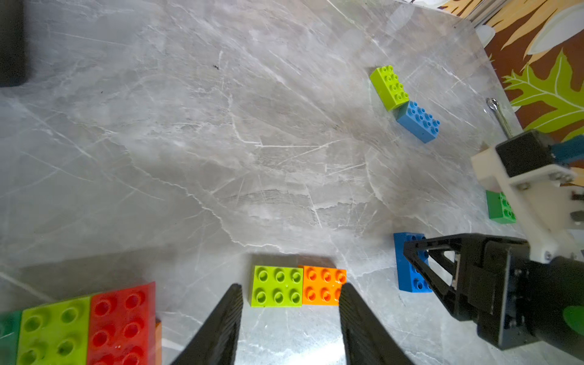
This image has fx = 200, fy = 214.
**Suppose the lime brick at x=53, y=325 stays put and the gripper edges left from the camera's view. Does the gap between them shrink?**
yes

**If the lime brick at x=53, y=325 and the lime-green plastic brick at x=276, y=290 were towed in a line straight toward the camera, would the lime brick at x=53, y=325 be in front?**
yes

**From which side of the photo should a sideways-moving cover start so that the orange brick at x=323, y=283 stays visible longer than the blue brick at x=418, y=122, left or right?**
right

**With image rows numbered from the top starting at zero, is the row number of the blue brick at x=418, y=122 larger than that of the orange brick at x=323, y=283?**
no

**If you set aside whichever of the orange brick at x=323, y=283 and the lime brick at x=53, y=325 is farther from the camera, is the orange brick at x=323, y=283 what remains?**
no

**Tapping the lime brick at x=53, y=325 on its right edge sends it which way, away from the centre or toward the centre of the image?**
away from the centre

